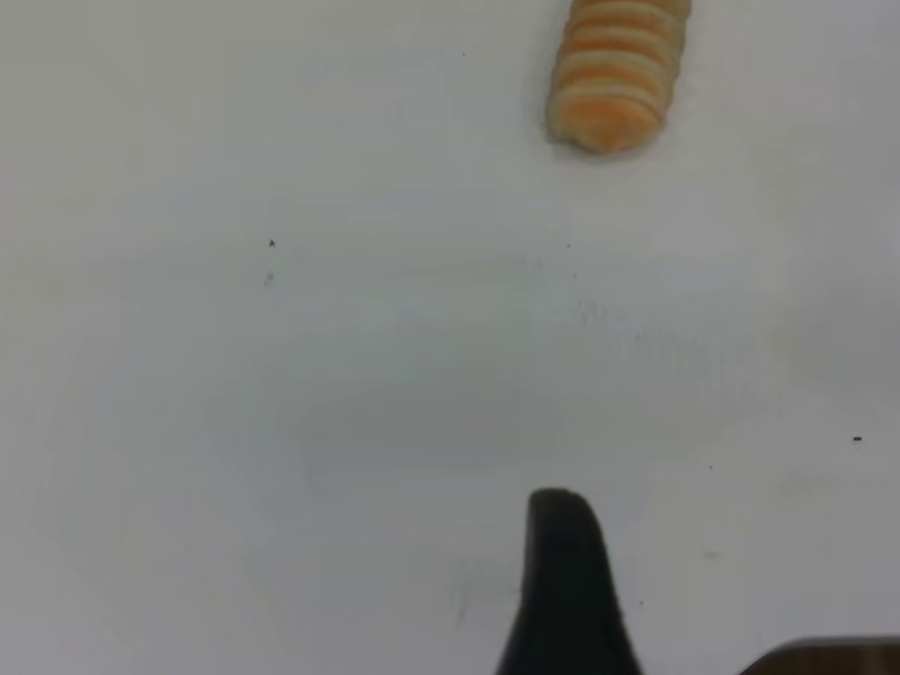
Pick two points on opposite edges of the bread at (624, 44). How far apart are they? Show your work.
Physical size ≈ 6.2 cm
Endpoints: (565, 34), (680, 55)
Apparent size = √((680 - 565)² + (55 - 34)²) = 117 px
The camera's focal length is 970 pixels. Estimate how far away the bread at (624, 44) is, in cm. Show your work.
Distance = focal length · physical size / apparent size = 970 · 6.2 / 117 = 51.4 cm
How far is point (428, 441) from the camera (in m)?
0.461
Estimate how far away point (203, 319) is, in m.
0.495
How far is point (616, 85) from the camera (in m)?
0.506
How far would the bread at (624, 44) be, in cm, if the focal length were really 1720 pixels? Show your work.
Distance = focal length · physical size / apparent size = 1720 · 6.2 / 117 = 91.1 cm
